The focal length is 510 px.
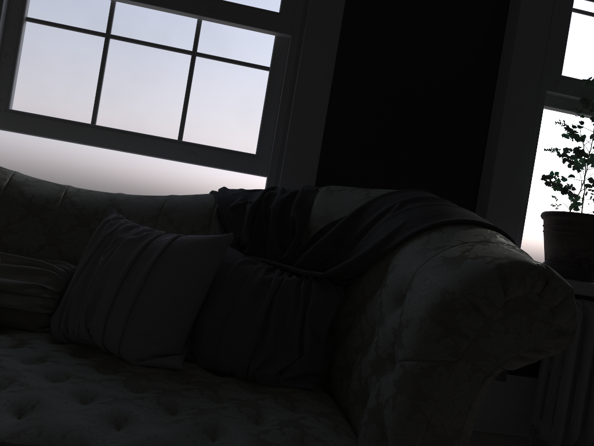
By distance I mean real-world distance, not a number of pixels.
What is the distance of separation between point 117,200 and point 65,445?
1.19m

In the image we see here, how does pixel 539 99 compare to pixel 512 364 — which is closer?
pixel 512 364

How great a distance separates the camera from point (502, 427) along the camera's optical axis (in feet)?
9.40

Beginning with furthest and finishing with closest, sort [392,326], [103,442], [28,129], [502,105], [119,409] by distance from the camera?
1. [502,105]
2. [28,129]
3. [392,326]
4. [119,409]
5. [103,442]

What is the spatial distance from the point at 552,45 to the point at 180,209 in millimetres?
2194

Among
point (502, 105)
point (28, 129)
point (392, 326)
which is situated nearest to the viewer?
point (392, 326)

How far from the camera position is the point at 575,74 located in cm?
283

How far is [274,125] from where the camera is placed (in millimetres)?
2651

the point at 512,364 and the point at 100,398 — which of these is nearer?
the point at 512,364

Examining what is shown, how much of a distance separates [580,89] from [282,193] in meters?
1.89

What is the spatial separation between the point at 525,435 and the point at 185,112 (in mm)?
2556

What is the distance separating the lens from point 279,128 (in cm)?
260

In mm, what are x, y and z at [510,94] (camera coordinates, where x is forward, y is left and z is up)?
(2726, -1130, 735)

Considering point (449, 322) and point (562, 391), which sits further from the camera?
point (562, 391)

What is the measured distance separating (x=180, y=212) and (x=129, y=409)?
3.17 ft

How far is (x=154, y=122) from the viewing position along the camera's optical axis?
2.60m

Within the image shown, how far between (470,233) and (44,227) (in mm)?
1506

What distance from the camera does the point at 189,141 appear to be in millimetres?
2626

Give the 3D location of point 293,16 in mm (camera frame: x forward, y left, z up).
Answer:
(2599, 19, 1094)

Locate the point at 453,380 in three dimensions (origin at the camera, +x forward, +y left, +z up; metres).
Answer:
(1.09, -0.33, -0.31)

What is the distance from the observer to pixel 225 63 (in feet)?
8.66

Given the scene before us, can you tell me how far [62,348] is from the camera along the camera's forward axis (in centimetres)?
157

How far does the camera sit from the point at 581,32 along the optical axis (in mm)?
2832
